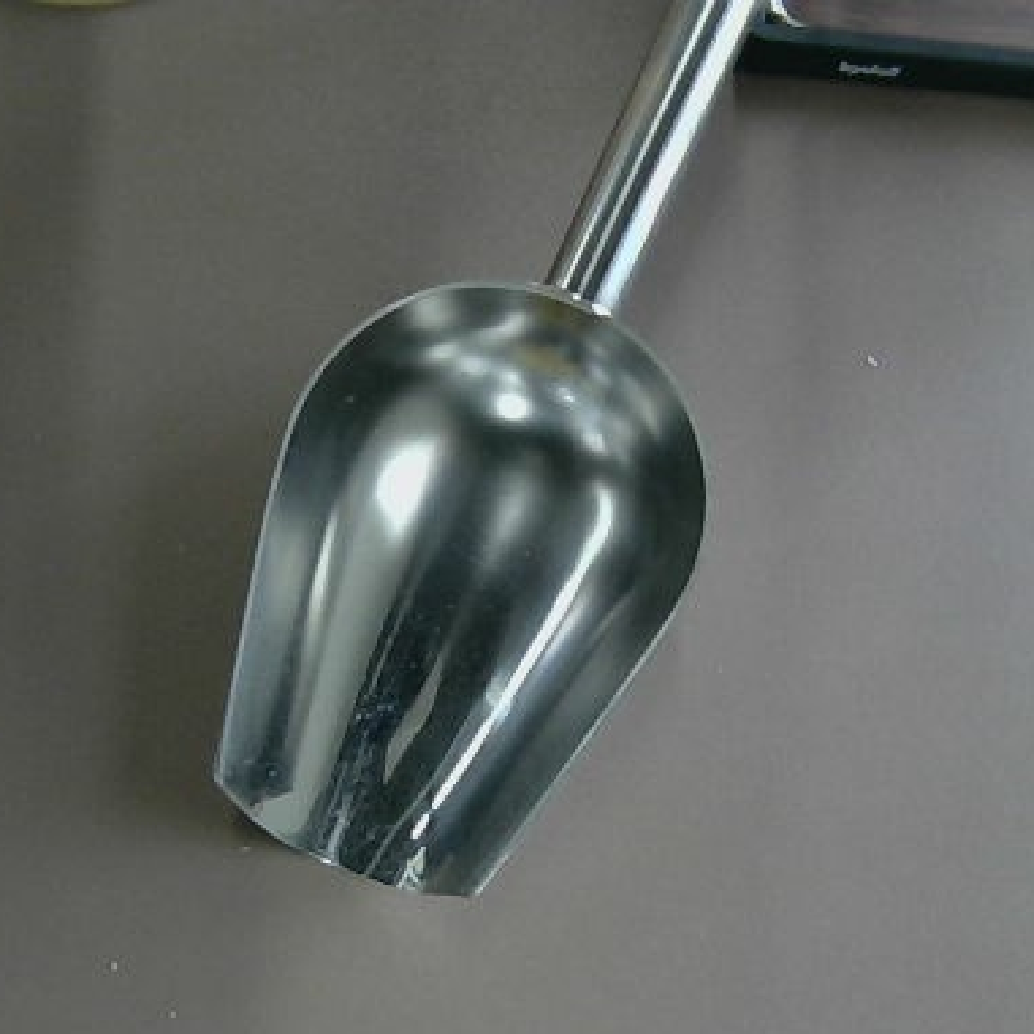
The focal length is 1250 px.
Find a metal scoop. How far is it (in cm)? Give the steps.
Location: (457, 622)
Opposite edges: (314, 380), (700, 469)
Span in pixels = √((700 − 314)² + (469 − 380)²) = 396 px
True span ≈ 9.0 cm
Depth = focal length × true span / span in pixels = 1250 × 9.0 / 396 = 28.4 cm
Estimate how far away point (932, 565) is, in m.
0.33
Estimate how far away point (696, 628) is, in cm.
32.3
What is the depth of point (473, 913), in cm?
31.9
